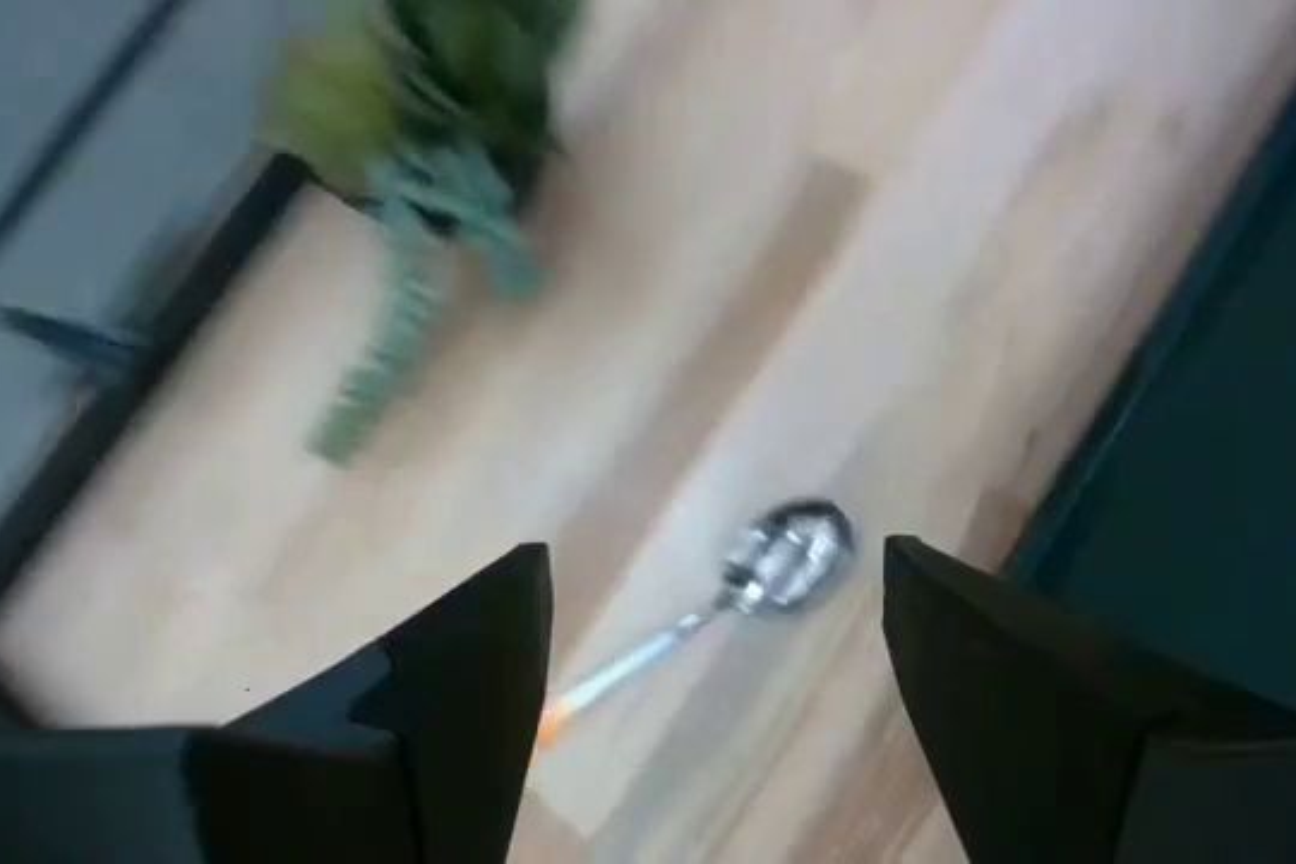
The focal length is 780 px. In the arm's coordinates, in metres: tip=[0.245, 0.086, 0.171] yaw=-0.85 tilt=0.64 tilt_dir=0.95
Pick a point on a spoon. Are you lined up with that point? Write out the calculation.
Spoon: pixel (759, 577)
Going straight down, the gripper lands at: (756, 625)
Error right in the image ≈ 0.002 m
Error up in the image ≈ 0.017 m
Image right, in the arm's axes = (cos(yaw), sin(yaw)) = (cos(-0.85), sin(-0.85)) = (0.660, -0.751)
Image up, in the arm's axes = (-sin(yaw), cos(yaw)) = (0.751, 0.660)
Move = error right · image right + error up · image up = 0.002 · (0.660, -0.751) + 0.017 · (0.751, 0.660) = (0.014, 0.010) m
Target = tip + move = (0.245, 0.086) + (0.014, 0.010) = (0.259, 0.096) m
Distance to move = √(0.014² + 0.010²) = 0.017 m
Lined up (within 0.02 m)? 0.017 < 0.02, so yes
